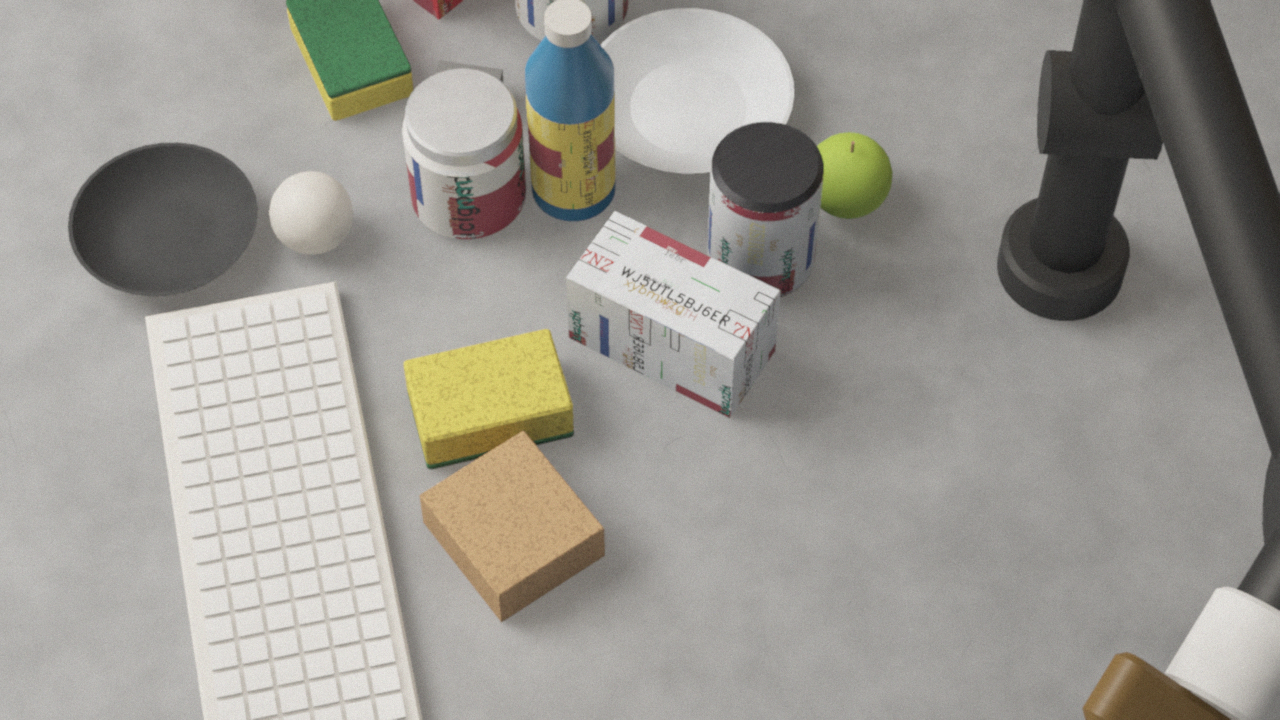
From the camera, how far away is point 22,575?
159.7cm

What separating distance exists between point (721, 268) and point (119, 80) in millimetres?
486

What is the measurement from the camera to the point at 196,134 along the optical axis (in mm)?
1786

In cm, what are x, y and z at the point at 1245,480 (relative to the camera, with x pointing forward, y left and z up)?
(163.6, -39.5, -7.9)

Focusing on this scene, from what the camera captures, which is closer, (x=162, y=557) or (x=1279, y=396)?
(x=1279, y=396)

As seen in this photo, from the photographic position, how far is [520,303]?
1709mm

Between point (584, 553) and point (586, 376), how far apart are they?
0.147 meters

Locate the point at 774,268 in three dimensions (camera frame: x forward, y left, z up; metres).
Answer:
(1.676, -0.090, 0.061)

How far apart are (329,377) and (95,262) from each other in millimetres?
190

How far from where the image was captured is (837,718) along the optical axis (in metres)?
1.545

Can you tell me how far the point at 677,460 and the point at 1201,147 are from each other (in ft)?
1.387

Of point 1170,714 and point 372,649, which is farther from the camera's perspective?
point 372,649

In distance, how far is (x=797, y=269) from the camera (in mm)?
1689

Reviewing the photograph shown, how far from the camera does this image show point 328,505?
160.5 centimetres

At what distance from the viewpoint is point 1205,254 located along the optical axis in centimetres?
140.1

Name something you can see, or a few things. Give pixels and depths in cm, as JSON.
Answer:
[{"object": "box", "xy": [512, 526], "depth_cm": 157.3}, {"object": "jar", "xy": [464, 154], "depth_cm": 165.6}]

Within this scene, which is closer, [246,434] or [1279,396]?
[1279,396]

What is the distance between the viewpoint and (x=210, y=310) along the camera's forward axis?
168.9 centimetres
